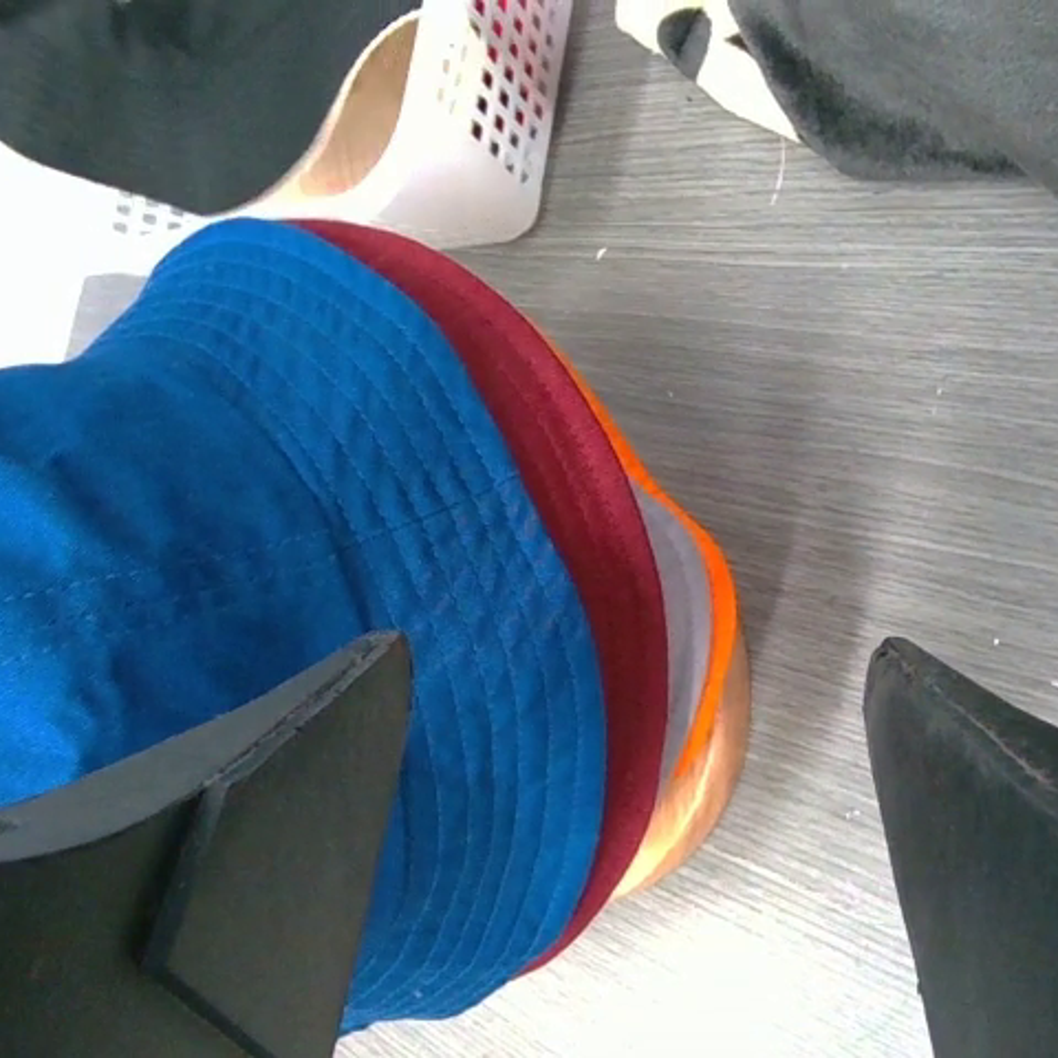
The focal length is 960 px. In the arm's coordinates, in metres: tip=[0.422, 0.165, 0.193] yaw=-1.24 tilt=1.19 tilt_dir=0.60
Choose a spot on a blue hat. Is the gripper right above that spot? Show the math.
Blue hat: at (60, 508)
Going straight down, the gripper lands at: (951, 713)
Gap right in the picture ≈ -0.086 m
Gap up in the picture ≈ 0.025 m
Picture right, in the arm's axes = (cos(yaw), sin(yaw)) = (cos(-1.24), sin(-1.24)) = (0.325, -0.946)
Picture up, in the arm's axes = (-sin(yaw), cos(yaw)) = (0.946, 0.325)
Move = gap right × picture right + gap up × picture up = -0.086 × (0.325, -0.946) + 0.025 × (0.946, 0.325) = (-0.004, 0.089) m
Target = tip + move = (0.422, 0.165) + (-0.004, 0.089) = (0.418, 0.254) m
Distance to move = √((-0.004)² + 0.089²) = 0.089 m
Lined up (within 0.02 m)? 0.089 ≥ 0.02, so no
